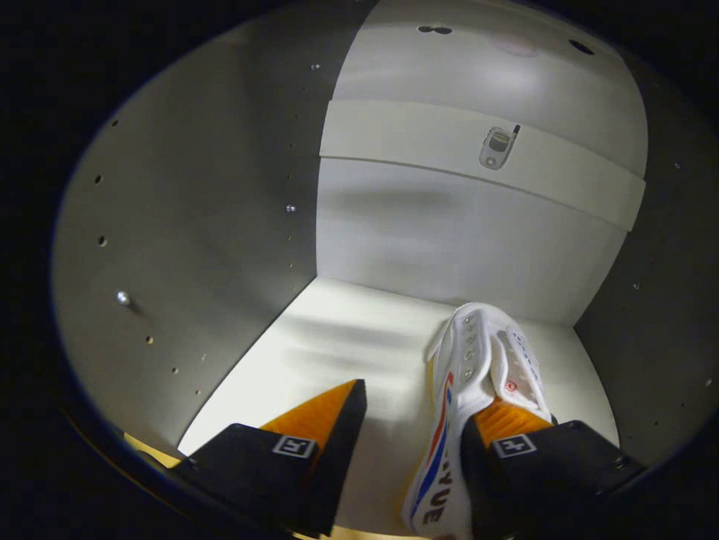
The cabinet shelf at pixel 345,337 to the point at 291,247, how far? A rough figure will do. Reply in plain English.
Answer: The direct distance between the cabinet shelf at pixel 345,337 and the point at 291,247 works out to 4 inches.
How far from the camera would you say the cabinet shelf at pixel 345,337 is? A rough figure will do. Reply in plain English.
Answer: The range from the camera to the cabinet shelf at pixel 345,337 is 8 inches.
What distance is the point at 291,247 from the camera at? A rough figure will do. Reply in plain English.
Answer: The distance from the camera to the point at 291,247 comes out to 9 inches.
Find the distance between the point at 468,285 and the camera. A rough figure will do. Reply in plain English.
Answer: The point at 468,285 is at a depth of 9 inches.
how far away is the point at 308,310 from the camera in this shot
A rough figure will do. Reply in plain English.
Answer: From the viewpoint of this photo, the point at 308,310 is 9 inches away.
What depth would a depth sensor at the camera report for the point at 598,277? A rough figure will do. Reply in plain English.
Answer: In this image, the depth of the point at 598,277 is roughly 7 inches.
